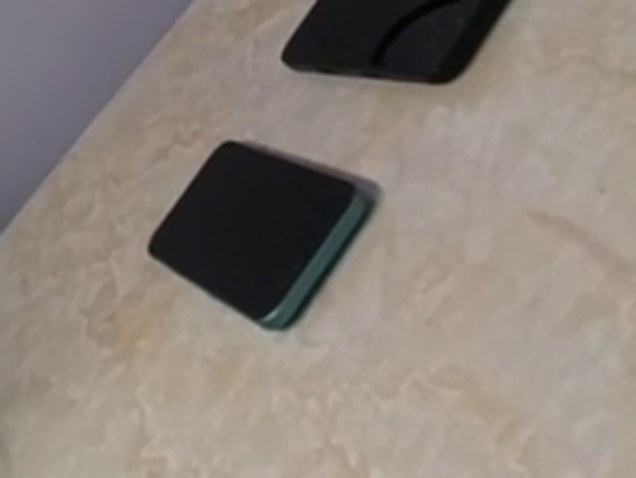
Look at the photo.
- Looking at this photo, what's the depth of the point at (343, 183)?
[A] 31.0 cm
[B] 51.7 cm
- [B]
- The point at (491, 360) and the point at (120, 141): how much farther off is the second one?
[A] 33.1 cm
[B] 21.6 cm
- [A]
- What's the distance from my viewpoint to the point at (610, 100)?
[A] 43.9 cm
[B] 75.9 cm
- [A]
